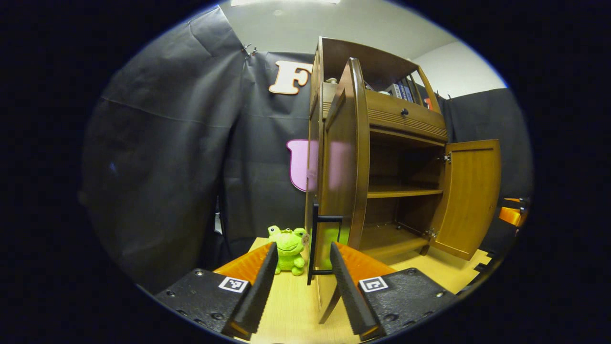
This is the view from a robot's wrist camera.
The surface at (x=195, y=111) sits 0.361 m from the camera.
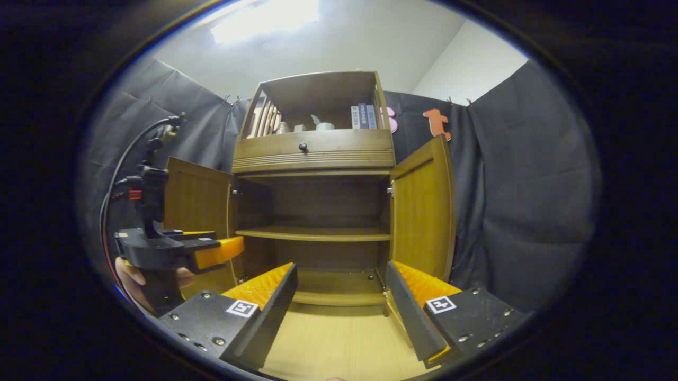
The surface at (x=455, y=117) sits 0.913 m from the camera.
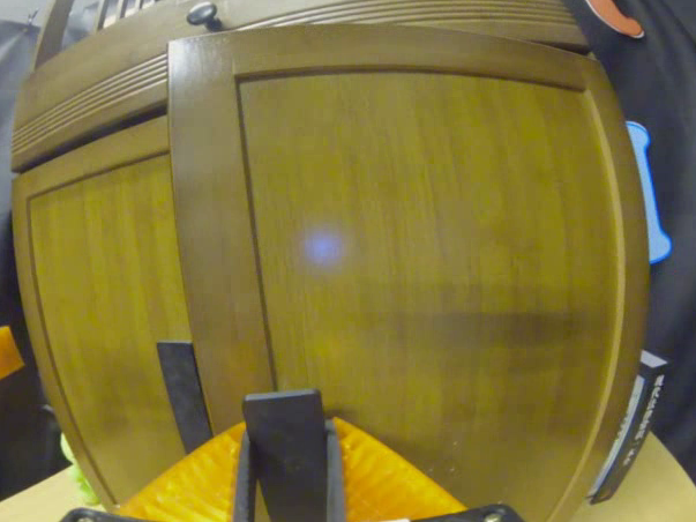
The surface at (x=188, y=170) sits 0.153 m from the camera.
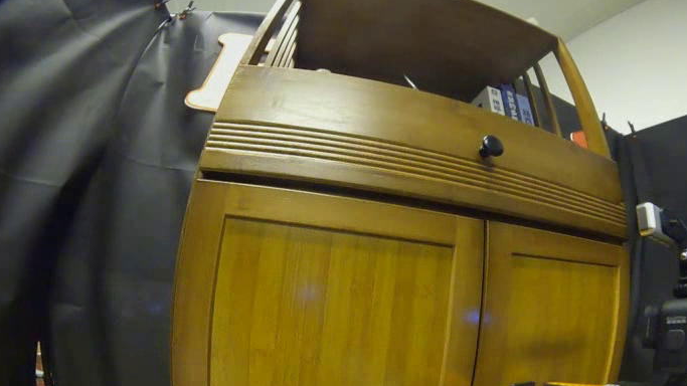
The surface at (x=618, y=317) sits 0.286 m from the camera.
